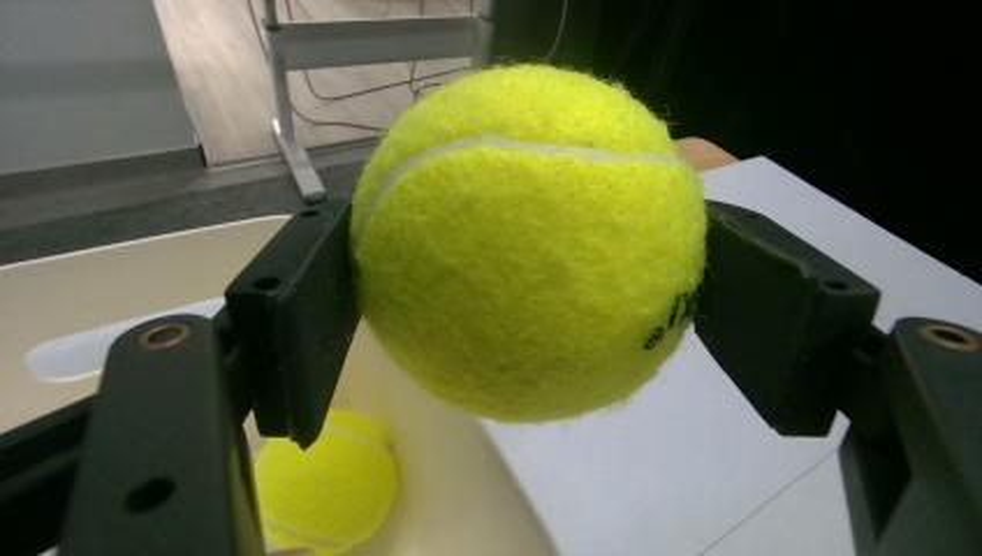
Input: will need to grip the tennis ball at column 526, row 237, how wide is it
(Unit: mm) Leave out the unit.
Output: 67
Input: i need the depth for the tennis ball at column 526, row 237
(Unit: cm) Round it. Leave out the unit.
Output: 8
